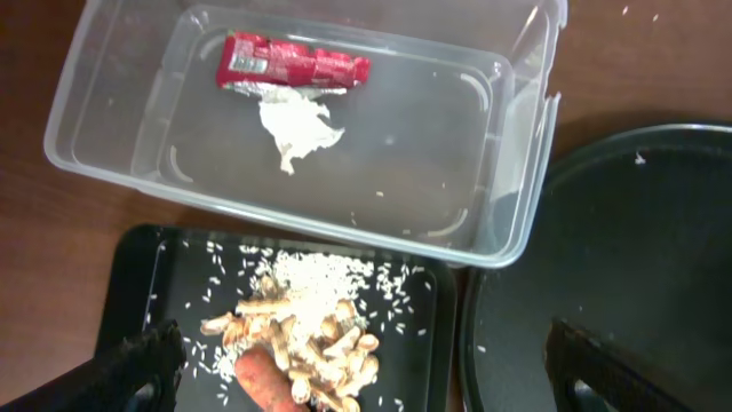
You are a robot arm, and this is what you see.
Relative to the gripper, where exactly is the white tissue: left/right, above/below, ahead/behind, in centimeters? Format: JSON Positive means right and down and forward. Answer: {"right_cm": -5.6, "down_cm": 0.0, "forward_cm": 22.7}
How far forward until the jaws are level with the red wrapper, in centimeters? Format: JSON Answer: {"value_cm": 29.0}
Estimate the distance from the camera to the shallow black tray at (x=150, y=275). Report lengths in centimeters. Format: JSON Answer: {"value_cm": 33.0}
